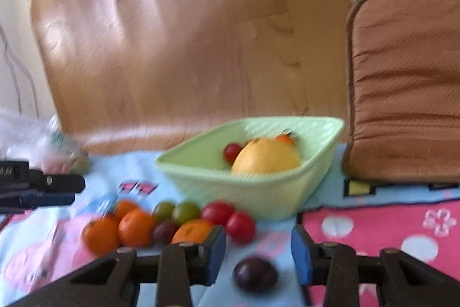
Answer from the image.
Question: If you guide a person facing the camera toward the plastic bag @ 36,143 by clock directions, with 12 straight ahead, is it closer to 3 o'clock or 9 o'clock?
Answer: 3 o'clock

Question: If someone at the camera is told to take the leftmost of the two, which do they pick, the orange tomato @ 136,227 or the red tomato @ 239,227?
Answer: the orange tomato

